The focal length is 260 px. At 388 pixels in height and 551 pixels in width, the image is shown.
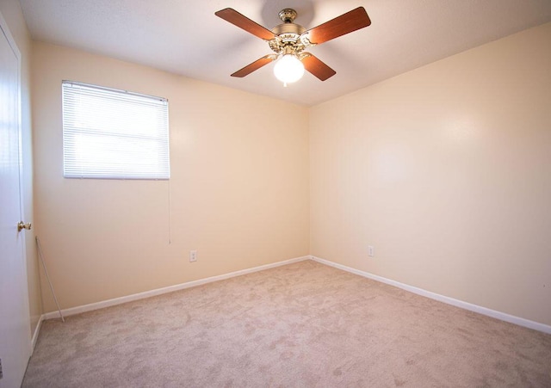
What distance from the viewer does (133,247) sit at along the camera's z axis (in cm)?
272

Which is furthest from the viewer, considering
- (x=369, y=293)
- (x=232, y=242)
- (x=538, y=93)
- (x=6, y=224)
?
(x=232, y=242)

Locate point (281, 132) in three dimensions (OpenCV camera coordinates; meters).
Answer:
(0.08, -0.92, 3.89)

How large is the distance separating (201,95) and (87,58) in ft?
3.67

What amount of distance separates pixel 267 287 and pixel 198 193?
1401mm

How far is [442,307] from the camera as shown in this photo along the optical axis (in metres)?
2.52

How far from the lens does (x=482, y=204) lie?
2.39 metres

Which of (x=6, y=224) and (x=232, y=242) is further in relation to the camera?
(x=232, y=242)

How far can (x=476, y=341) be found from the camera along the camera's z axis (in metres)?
1.95

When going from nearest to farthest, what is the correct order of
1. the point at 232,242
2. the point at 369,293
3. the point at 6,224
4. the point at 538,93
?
the point at 6,224 → the point at 538,93 → the point at 369,293 → the point at 232,242

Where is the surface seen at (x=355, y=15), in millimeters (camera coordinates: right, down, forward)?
(458, -1014, 1466)

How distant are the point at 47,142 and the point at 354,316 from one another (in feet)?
10.4

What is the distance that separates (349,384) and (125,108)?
3.05 meters

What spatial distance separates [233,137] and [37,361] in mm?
2728

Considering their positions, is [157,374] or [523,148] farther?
[523,148]

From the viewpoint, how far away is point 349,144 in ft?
11.8

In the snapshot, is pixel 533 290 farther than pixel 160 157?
No

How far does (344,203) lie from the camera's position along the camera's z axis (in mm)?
3684

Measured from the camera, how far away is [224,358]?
177 cm

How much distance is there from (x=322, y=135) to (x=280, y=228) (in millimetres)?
1574

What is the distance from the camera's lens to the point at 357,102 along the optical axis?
3.44 m

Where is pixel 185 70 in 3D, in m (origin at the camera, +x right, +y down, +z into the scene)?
(-1.00, -1.37, 2.86)

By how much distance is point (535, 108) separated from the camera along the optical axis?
2.10m
